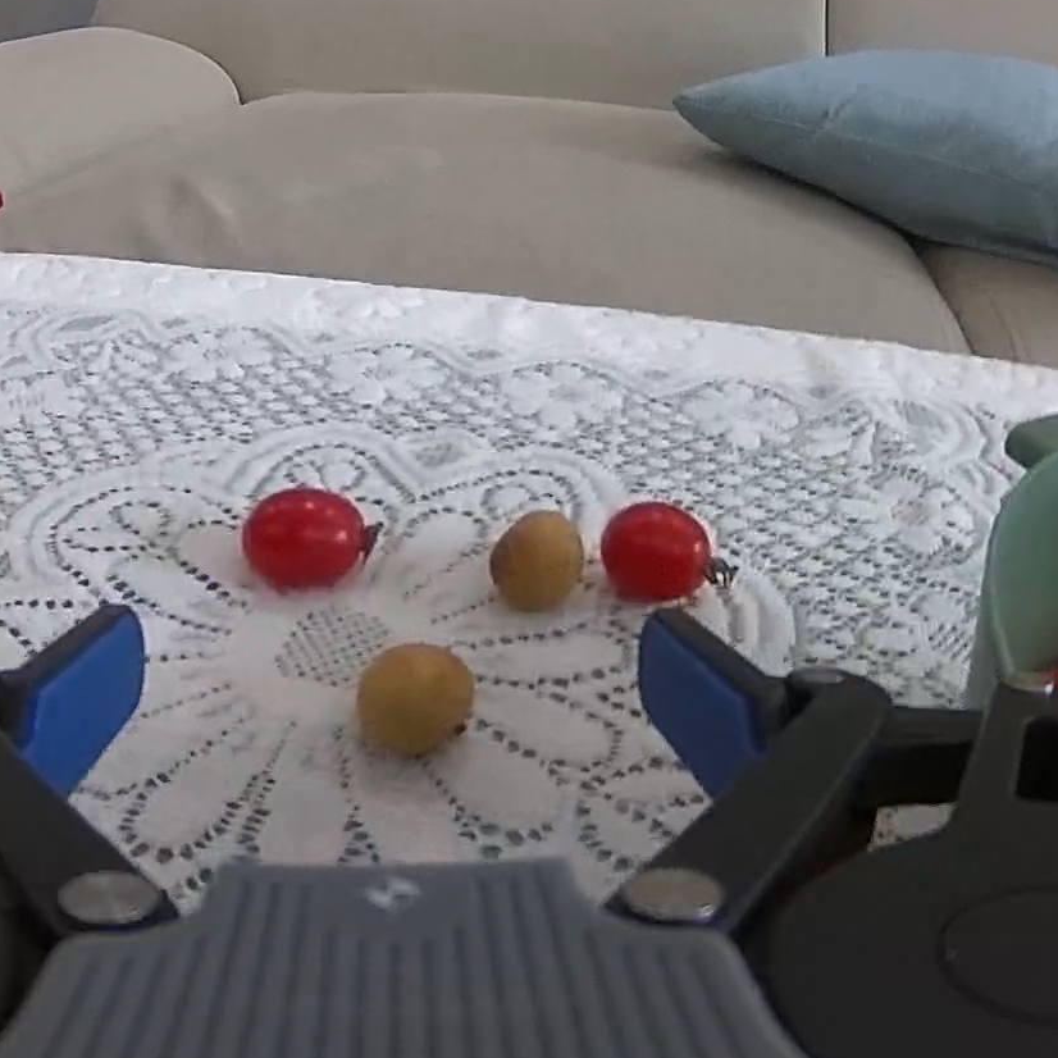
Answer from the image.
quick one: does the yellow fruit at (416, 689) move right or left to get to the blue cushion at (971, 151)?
right
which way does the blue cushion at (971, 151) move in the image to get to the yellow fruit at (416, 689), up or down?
down
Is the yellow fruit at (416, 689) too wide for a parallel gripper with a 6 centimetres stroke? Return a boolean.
False
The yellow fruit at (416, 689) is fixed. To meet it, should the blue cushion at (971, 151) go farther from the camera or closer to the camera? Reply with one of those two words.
closer
